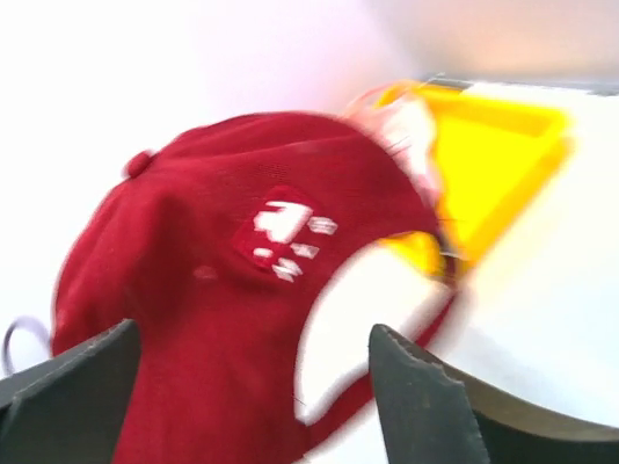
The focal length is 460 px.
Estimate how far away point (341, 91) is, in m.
0.849
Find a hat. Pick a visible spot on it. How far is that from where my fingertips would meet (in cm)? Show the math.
Where the fingertips would meet: pixel (253, 333), depth ≈ 14.9 cm
Hat: pixel (227, 229), depth ≈ 18.2 cm
Forward = object depth - fingertip depth = 18.2 - 14.9 = 3.3 cm
Right of the fingertips ≈ -1.2 cm
Down from the fingertips ≈ -3.8 cm
Distance = sqrt(forward^2 + right^2 + down^2) = sqrt(3.3^2 + (-1.2)^2 + (-3.8)^2) = 5.2 cm
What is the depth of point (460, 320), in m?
0.570
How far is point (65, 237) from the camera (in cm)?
79.0
